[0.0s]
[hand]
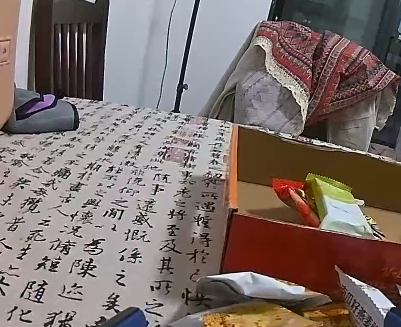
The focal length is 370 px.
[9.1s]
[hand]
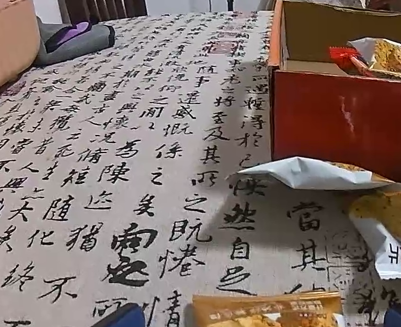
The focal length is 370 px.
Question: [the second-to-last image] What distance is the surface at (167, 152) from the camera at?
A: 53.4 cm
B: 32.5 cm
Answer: A

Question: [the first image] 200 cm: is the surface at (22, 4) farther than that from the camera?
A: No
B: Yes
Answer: A

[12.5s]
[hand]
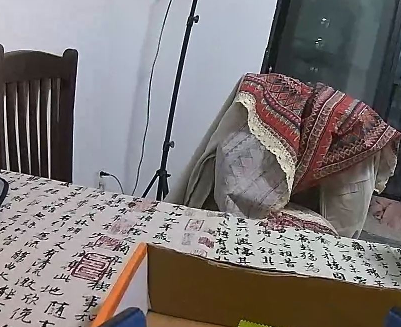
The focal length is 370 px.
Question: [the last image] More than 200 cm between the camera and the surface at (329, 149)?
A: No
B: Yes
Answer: A

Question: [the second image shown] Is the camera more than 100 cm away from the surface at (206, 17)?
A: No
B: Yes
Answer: A

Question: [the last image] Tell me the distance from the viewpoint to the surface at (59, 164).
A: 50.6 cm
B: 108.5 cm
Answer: B

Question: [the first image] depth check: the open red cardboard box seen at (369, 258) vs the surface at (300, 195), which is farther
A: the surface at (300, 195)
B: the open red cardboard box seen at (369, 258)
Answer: A

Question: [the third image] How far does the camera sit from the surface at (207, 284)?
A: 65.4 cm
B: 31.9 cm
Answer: B

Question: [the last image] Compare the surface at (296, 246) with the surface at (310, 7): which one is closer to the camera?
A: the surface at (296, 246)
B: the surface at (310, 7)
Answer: A

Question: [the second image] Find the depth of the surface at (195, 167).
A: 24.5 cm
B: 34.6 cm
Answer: A

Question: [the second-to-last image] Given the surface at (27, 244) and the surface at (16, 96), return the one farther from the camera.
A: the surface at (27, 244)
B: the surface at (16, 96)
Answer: B

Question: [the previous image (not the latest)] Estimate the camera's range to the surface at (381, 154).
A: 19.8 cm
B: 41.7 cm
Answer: A

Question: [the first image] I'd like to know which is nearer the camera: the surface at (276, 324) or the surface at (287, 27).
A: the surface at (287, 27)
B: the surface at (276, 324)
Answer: B

